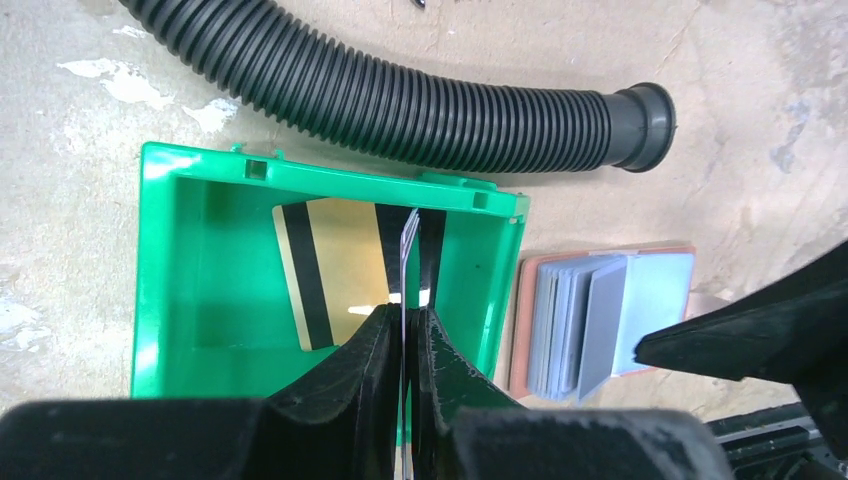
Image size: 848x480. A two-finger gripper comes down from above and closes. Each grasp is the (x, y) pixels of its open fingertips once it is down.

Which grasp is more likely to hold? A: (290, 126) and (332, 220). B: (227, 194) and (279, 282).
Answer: A

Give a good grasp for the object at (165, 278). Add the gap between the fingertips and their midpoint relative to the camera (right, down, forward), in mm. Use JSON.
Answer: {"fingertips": [[292, 123], [332, 222]], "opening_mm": 45, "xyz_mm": [-51, -30, 186]}

